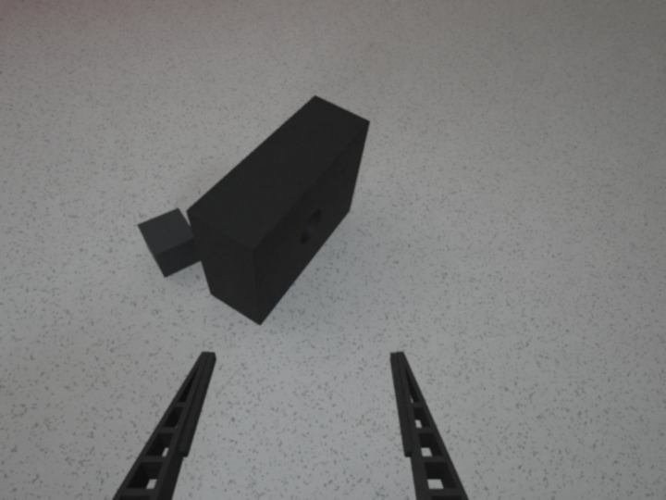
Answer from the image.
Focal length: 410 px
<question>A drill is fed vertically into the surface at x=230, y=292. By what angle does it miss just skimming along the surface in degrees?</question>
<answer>0</answer>
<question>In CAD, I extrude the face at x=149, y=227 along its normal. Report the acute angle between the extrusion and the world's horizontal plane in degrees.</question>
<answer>90</answer>
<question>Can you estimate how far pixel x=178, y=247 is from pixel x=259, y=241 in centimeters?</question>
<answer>10</answer>
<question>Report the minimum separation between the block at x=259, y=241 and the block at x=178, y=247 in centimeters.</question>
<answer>2</answer>
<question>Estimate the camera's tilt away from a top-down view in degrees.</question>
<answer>35</answer>
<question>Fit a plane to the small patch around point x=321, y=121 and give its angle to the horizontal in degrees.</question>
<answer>0</answer>
